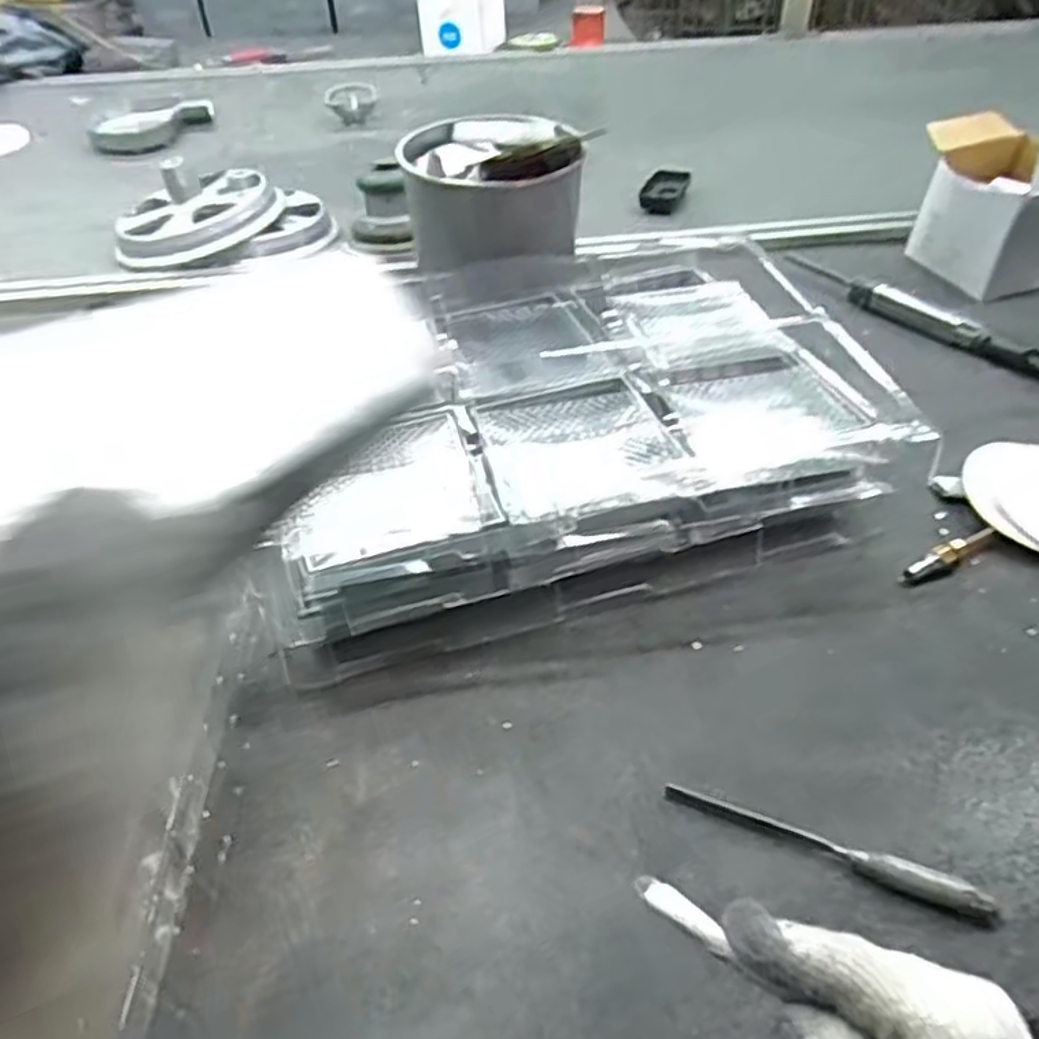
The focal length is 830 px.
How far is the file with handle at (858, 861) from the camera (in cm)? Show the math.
Opposite edges: (663, 788), (1000, 913)
Actual span ≈ 20.4 cm
Apparent span = sqrt((1000 - 663)^2 + (913 - 788)^2) = 359 px
Depth = focal length * actual span / apparent span = 830 * 20.4 / 359 = 47.2 cm
